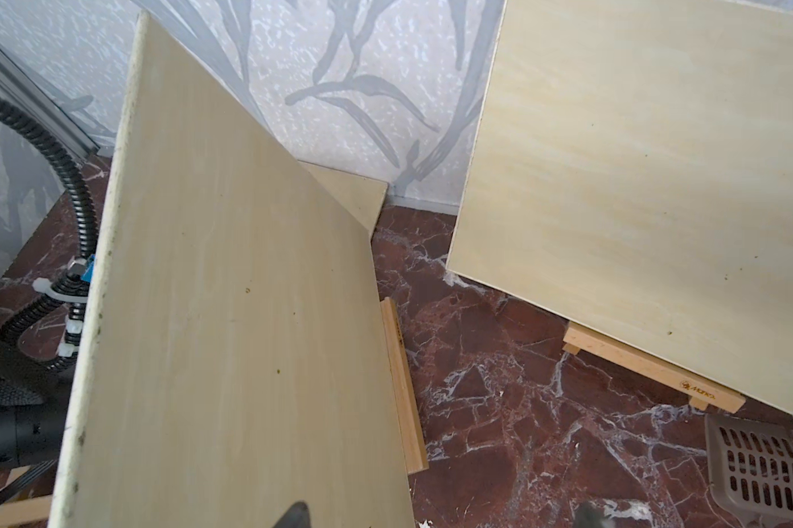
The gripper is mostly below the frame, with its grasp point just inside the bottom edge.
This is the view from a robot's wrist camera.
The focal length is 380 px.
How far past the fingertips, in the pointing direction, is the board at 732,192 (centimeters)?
28.1

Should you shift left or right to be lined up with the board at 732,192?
right

